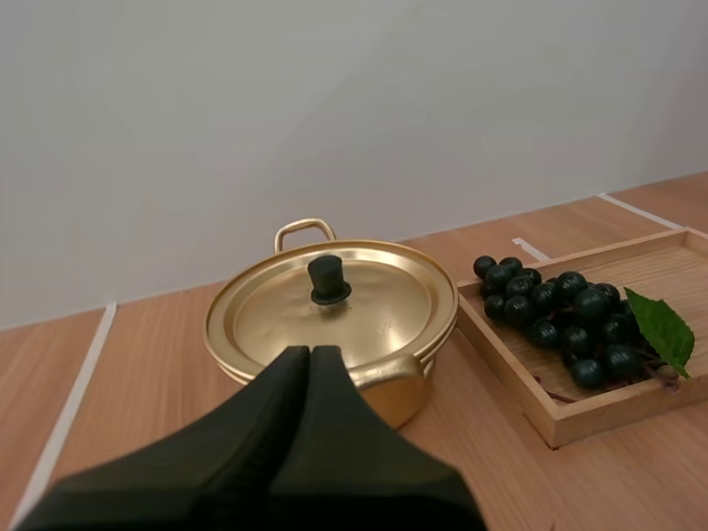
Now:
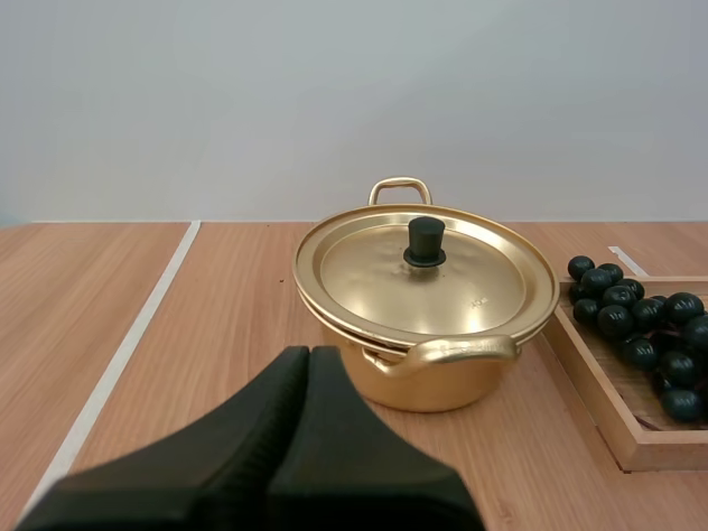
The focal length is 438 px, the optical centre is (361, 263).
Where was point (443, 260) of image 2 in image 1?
[348, 292]
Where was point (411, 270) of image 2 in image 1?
[320, 309]
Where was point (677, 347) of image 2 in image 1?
[574, 322]
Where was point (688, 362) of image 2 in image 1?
[582, 333]
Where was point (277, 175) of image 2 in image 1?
[185, 240]
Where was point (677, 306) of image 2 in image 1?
[564, 285]
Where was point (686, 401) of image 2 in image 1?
[589, 369]
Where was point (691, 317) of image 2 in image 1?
[577, 292]
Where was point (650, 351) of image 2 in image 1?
[552, 331]
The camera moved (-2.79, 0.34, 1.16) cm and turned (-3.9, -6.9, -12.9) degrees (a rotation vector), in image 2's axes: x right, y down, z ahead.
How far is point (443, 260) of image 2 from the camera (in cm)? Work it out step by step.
In image 1: (348, 292)
Lens distortion: small
With the camera's turn undone = (348, 292) rotated by (3.9, 6.9, 12.9) degrees = (398, 265)
Shift in x = 398 - 443 = -45 px
Pixels from centre = 398 - 361 = 37 px
Depth = (focal length * move right - pixels from centre * move ahead) / shift = (438 * (-2.79) - 37 * 1.16) / (-45) = (-1222.02 - 42.92) / (-45) = -1264.94 / (-45) = 28.1 cm
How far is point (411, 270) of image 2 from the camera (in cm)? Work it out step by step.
In image 1: (320, 309)
Lens distortion: small
With the camera's turn undone = (320, 309) rotated by (3.9, 6.9, 12.9) degrees = (367, 275)
Shift in x = 367 - 411 = -44 px
Pixels from centre = 367 - 361 = 6 px
Depth = (focal length * move right - pixels from centre * move ahead) / shift = (438 * (-2.79) - 6 * 1.16) / (-44) = (-1222.02 - 6.96) / (-44) = -1228.98 / (-44) = 27.9 cm
